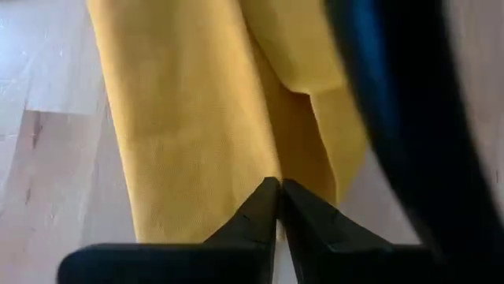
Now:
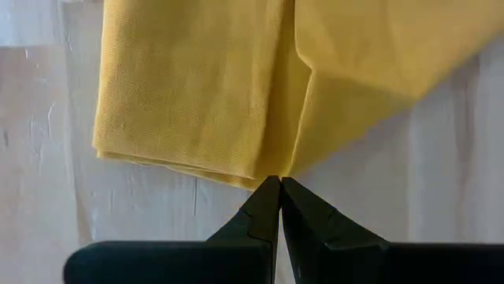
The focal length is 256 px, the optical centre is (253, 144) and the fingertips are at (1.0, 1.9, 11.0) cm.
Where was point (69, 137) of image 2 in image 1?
[87, 201]
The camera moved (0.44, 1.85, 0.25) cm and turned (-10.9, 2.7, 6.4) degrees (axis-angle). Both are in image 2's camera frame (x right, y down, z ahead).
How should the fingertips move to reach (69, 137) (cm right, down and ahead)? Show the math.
In image 1: (87, 201)
Lens distortion: small
Without the rotation = (87, 201) rotated by (10.9, -2.7, -6.4) degrees = (80, 171)
Disparity in y = 171 - 137 = 34 px
Pixels from centre = 171 - 144 = 27 px
Depth = (focal length * move down - pixels from centre * move ahead) / disparity = (256 * 1.85 - 27 * 0.25) / 34 = (473.6 - 6.75) / 34 = 466.85 / 34 = 13.7 cm
Right of the camera: about -10.0 cm
Down from the camera: about -0.4 cm
From the fingertips = (right, down, depth) - fingertips = (-10.0, -0.4, 13.7) - (1.0, 1.9, 11.0) = (-11.0, -2.3, 2.7) cm
If I closed now, would that point be between the fingertips? no
